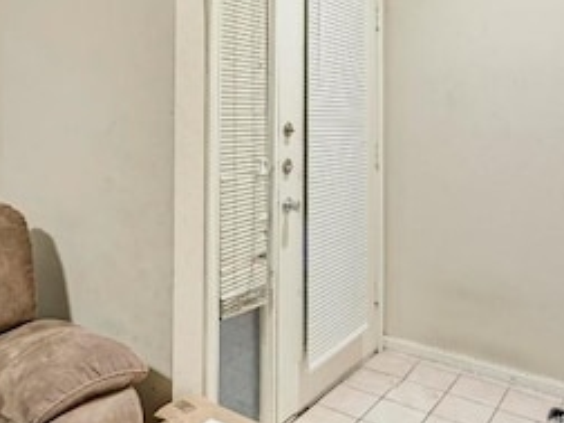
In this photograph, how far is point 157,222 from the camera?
1.72 m

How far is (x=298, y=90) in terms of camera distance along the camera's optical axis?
2237mm

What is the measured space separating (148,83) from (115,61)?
0.63 feet

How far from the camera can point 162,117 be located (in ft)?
5.41

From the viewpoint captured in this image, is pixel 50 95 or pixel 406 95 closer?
pixel 50 95

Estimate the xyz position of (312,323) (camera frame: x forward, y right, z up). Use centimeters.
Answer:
(245, 12, -45)

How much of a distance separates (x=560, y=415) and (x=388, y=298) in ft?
3.03

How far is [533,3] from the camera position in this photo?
7.79 feet

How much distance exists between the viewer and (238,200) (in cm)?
202

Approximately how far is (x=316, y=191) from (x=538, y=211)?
1.01 m

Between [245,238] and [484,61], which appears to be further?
[484,61]

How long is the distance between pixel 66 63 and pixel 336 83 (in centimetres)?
119

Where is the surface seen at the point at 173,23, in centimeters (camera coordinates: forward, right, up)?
(157, -33, 58)

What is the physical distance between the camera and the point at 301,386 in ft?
7.99

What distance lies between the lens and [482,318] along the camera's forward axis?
2768mm

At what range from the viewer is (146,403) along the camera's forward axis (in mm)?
1839

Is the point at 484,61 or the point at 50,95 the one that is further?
the point at 484,61

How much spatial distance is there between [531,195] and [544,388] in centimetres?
85

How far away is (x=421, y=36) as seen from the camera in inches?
106

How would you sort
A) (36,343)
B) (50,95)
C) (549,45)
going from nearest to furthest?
1. (36,343)
2. (50,95)
3. (549,45)

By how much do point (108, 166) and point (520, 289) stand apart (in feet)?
6.32

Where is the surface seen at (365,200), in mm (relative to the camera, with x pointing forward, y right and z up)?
(2809, 420, 86)

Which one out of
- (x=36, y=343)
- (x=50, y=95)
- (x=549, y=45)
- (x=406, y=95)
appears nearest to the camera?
(x=36, y=343)
